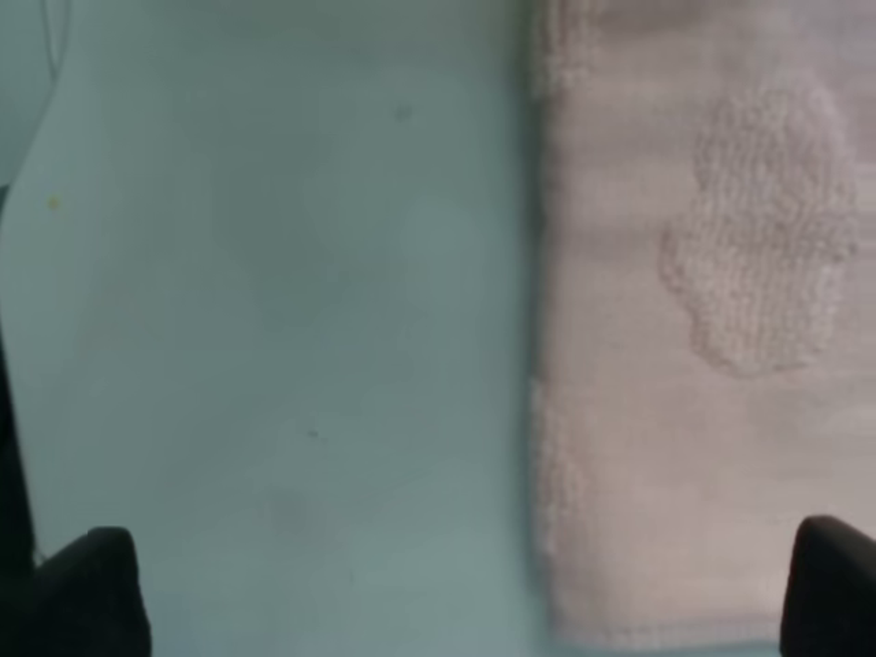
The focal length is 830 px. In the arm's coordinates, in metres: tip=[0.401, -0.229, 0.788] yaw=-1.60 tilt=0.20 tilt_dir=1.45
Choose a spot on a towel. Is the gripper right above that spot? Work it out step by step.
Towel: at (704, 393)
Spot straight below the gripper: (495, 392)
Offset right in the picture ≈ 0.038 m
Offset up in the picture ≈ 0.007 m
Picture right, in the arm's axes = (cos(yaw), sin(yaw)) = (cos(-1.60), sin(-1.60)) = (-0.029, -1.000)
Picture up, in the arm's axes = (-sin(yaw), cos(yaw)) = (1.000, -0.029)
Move = offset right × picture right + offset up × picture up = 0.038 × (-0.029, -1.000) + 0.007 × (1.000, -0.029) = (0.006, -0.038) m
Target = tip + move = (0.401, -0.229) + (0.006, -0.038) = (0.407, -0.267) m
Length of the move = √(0.006² + (-0.038)²) = 0.038 m
Lined up (within 0.02 m)? 0.038 ≥ 0.02, so no
